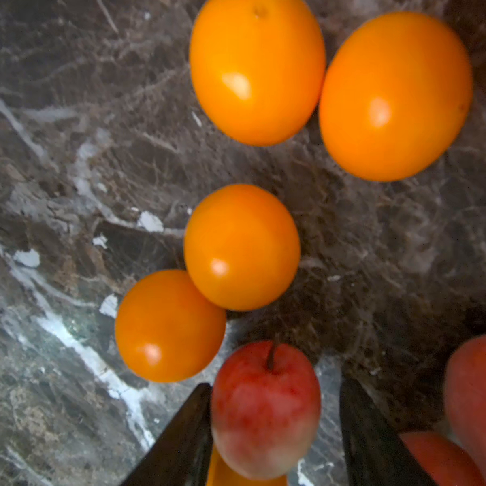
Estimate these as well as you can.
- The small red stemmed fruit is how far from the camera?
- The depth is 3.0 in.
